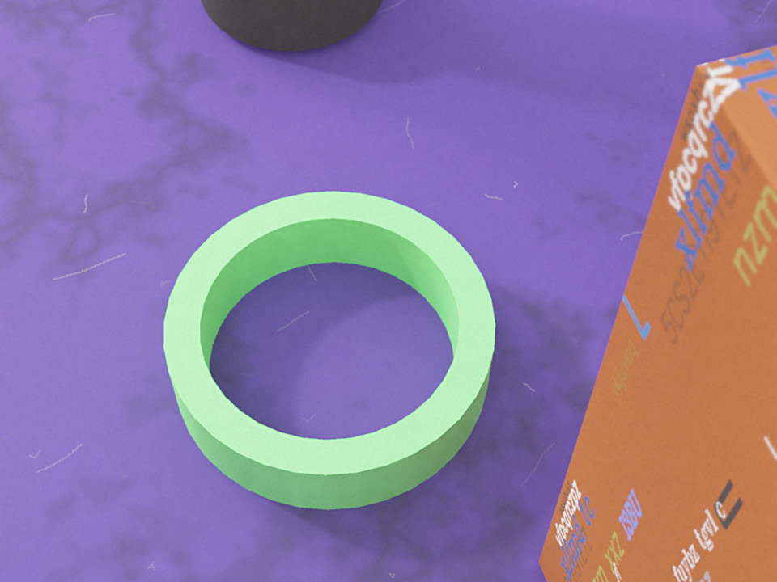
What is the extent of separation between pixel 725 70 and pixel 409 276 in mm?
222

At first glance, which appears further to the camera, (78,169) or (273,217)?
(78,169)

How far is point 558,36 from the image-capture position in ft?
1.493

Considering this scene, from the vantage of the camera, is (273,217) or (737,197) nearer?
(737,197)

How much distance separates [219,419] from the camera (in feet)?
1.117

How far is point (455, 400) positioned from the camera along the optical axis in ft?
1.130

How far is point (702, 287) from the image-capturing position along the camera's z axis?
193 mm

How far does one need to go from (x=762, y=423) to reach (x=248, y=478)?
0.627ft

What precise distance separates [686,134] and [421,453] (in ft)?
0.568

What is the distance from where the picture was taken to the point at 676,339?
0.684ft

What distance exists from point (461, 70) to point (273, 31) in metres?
0.070

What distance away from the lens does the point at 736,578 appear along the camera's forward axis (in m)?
0.211

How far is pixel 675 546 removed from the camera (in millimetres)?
236

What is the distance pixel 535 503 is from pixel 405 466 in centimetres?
4.2

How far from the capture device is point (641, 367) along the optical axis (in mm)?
228

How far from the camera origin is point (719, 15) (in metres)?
0.462

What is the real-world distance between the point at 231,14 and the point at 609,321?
17.4 centimetres

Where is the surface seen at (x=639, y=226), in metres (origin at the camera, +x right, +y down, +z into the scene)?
(0.084, -0.021, 0.408)

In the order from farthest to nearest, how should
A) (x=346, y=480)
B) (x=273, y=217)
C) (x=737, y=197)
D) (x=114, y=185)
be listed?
(x=114, y=185), (x=273, y=217), (x=346, y=480), (x=737, y=197)

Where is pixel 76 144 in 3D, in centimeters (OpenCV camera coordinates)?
(-10.8, -5.1, 42.5)

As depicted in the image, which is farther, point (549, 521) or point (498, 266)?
point (498, 266)

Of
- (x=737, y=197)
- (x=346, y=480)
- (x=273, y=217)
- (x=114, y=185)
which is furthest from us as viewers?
(x=114, y=185)

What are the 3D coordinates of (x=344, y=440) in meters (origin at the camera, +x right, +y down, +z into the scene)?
(-0.012, 0.041, 0.337)
